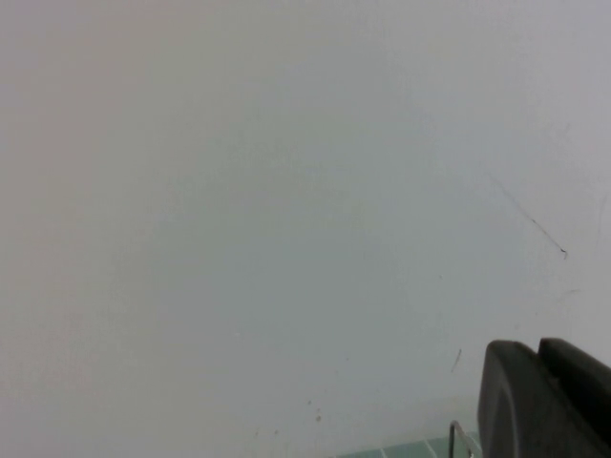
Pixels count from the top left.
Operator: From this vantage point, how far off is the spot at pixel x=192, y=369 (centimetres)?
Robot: 54.6 cm
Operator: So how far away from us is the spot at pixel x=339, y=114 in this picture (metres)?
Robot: 0.518 m
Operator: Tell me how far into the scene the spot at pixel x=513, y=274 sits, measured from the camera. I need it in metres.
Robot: 0.596 m
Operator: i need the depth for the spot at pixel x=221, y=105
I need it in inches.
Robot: 19.4 in
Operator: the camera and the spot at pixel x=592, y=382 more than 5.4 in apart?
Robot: no
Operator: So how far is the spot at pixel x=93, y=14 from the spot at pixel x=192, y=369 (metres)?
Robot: 0.320 m
